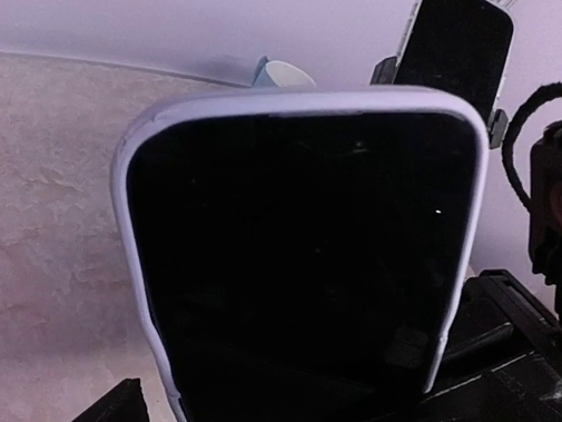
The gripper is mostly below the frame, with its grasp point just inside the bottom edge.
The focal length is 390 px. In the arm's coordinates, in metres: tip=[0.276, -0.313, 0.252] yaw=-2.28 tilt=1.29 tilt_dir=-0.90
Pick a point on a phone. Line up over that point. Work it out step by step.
Phone: pixel (456, 42)
Spot straight below the gripper: (295, 410)
Offset right in the image ≈ 0.074 m
Offset up in the image ≈ 0.203 m
Image right, in the arm's axes = (cos(yaw), sin(yaw)) = (cos(-2.28), sin(-2.28)) = (-0.651, -0.759)
Image up, in the arm's axes = (-sin(yaw), cos(yaw)) = (0.759, -0.651)
Move = offset right * image right + offset up * image up = 0.074 * (-0.651, -0.759) + 0.203 * (0.759, -0.651) = (0.106, -0.188) m
Goal = tip + move = (0.276, -0.313) + (0.106, -0.188) = (0.382, -0.501) m
Length of the move = sqrt(0.106^2 + (-0.188)^2) = 0.216 m
Lined up already (within 0.02 m)? 0.216 >= 0.02, so no
